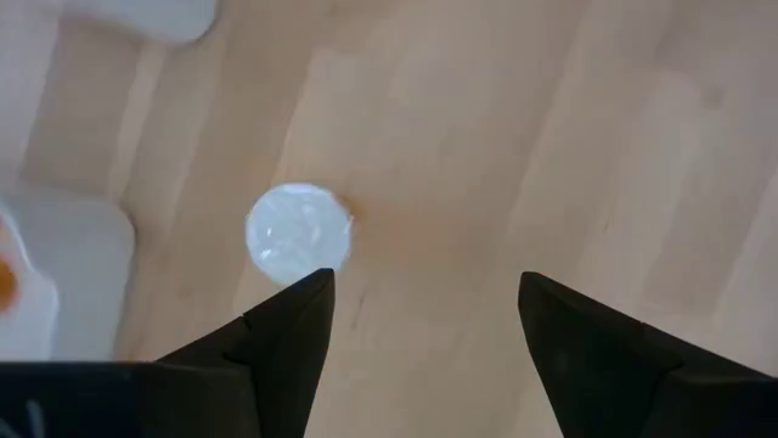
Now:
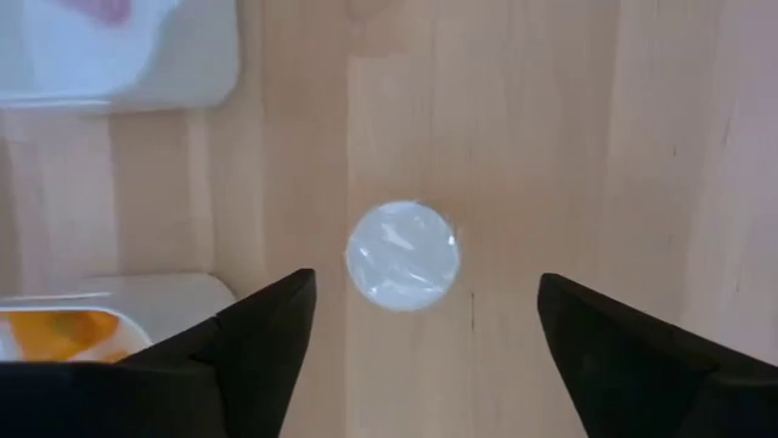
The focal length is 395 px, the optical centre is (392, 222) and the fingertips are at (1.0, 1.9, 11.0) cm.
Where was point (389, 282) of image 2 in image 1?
[278, 253]
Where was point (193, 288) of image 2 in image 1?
[96, 213]
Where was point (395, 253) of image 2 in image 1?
[291, 227]
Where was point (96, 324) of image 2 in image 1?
out of view
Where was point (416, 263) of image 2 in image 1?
[307, 241]
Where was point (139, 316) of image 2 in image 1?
[24, 220]
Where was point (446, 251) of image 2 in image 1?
[338, 238]
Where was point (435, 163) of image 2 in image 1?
[360, 166]
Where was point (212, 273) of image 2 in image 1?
[118, 202]
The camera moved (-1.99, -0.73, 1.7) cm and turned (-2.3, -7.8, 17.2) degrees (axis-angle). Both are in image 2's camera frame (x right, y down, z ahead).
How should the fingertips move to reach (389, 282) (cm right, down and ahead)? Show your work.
In image 1: (278, 253)
Lens distortion: small
Corrected for the turn = (278, 253) rotated by (2.3, 7.8, -17.2) degrees = (345, 260)
Parallax in x = 345 - 389 = -44 px
Pixels from centre = 345 - 392 = -47 px
Depth = (focal length × move right - pixels from centre × move ahead) / parallax = (395 × (-1.99) - (-47) × 1.7) / (-44) = (-786.05 - (-79.9)) / (-44) = -706.15 / (-44) = 16.0 cm
Right of the camera = (x - centre x) × depth / focal length = (389 - 392) × 16.0 / 395 = -0.1 cm
Down from the camera = (y - centre y) × depth / focal length = (282 - 222) × 16.0 / 395 = 2.4 cm
From the fingertips = (right, down, depth) - fingertips = (-0.1, 2.4, 16.0) - (1.0, 1.9, 11.0) = (-1.1, 0.5, 5.0) cm
Between the fingers? no
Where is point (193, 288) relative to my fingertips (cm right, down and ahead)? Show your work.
In image 1: (96, 213)
Lens distortion: small, but there's too little parallax to triangulate reliably
Estimated depth ≈ 21.6 cm
Right of the camera = (x - centre x) × depth / focal length = (193 - 392) × 21.6 / 395 = -10.9 cm
Down from the camera = (y - centre y) × depth / focal length = (288 - 222) × 21.6 / 395 = 3.6 cm
From the fingertips = (right, down, depth) - fingertips = (-10.9, 3.6, 21.6) - (1.0, 1.9, 11.0) = (-11.9, 1.7, 10.6) cm
Between the fingers? no
